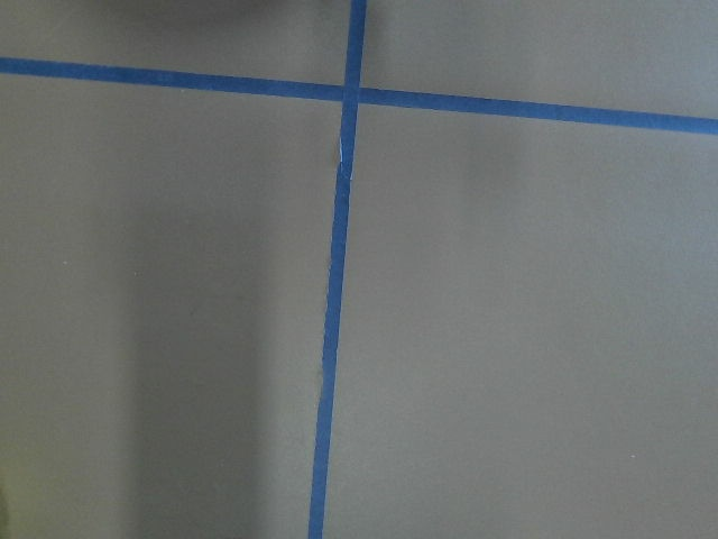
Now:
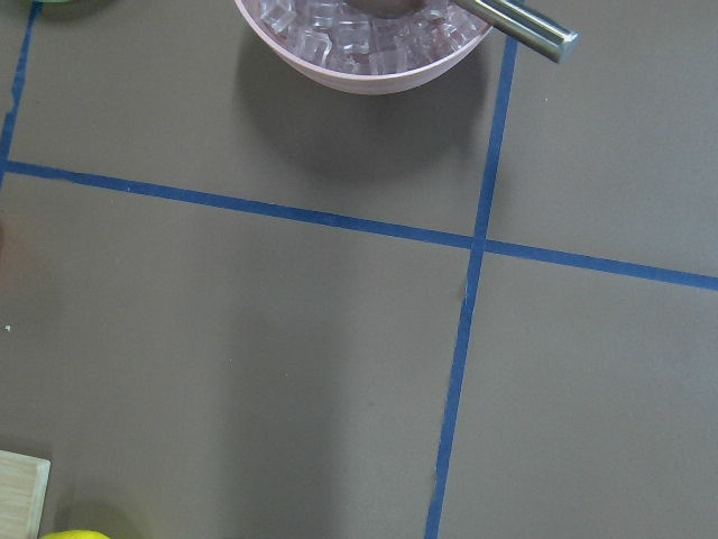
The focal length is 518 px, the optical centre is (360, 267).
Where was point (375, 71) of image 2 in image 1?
out of view
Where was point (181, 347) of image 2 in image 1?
[3, 253]
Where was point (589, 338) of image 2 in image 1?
[488, 197]
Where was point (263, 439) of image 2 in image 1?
[118, 351]
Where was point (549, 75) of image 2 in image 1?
out of view
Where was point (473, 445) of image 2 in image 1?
[364, 331]
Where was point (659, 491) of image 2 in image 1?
[573, 360]
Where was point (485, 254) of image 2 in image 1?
[360, 106]
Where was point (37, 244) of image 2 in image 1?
out of view
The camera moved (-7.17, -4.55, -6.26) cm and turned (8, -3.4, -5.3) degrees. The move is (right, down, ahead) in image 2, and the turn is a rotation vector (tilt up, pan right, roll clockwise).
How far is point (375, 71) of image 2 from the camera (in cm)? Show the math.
In image 1: out of view, so can't triangulate
Depth by eye ≈ 36.9 cm
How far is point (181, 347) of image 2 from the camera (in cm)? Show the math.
In image 1: (3, 253)
Lens distortion: small
Corrected for the turn = (3, 253) rotated by (-8, 3.4, 5.3) degrees = (45, 294)
Disparity in x = 45 - 181 = -136 px
Pixels from centre = 45 - 360 = -315 px
Depth = (focal length · move right - pixels from centre · move ahead) / disparity = (518 · (-7.17) - (-315) · (-6.26)) / (-136) = (-3714.06 - 1971.9) / (-136) = -5685.96 / (-136) = 41.8 cm
